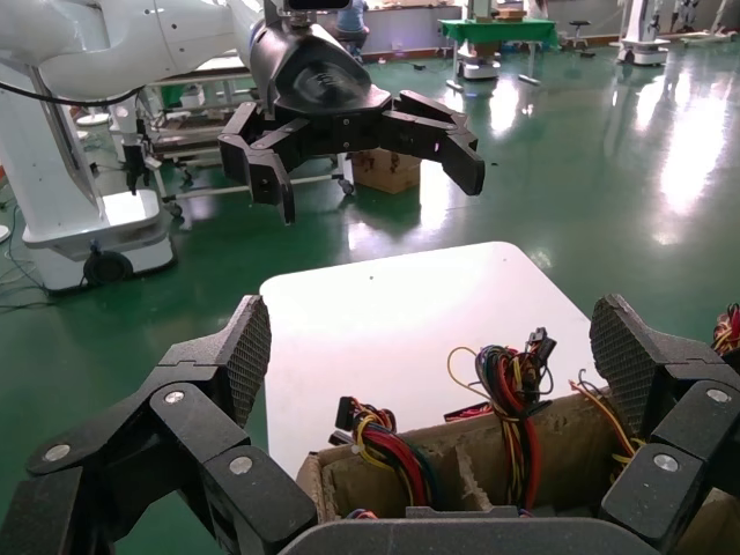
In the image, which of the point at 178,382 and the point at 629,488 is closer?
the point at 629,488

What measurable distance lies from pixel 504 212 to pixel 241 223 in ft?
4.25

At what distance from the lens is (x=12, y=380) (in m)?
1.60

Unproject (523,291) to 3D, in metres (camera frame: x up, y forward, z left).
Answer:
(-0.028, 0.957, -0.295)

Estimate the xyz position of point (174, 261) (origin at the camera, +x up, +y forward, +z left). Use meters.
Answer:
(0.066, 2.184, 0.831)

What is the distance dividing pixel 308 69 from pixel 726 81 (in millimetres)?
5465

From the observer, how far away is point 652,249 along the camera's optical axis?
213.6 cm

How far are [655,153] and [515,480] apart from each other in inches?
129.00

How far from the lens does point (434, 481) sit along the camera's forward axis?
35.9 cm

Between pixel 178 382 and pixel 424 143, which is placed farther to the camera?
pixel 424 143

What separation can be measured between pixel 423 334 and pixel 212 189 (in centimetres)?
233.4

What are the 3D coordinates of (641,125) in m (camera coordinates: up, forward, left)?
(1.084, 3.496, -1.933)

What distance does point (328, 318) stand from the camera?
919mm

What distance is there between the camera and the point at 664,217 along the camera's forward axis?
2.35 m

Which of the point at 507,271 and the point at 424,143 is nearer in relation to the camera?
the point at 424,143

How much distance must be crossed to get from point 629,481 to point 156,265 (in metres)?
2.17

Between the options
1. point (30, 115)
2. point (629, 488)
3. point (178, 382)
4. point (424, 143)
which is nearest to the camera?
point (629, 488)

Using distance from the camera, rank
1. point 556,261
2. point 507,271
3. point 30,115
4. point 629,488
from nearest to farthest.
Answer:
point 629,488
point 507,271
point 30,115
point 556,261

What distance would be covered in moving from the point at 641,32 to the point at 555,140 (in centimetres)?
278.3

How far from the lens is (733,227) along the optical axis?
225.5cm

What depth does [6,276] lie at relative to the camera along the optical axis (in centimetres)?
212.3

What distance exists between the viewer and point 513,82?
15.238 ft

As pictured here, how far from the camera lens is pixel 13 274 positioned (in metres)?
2.13
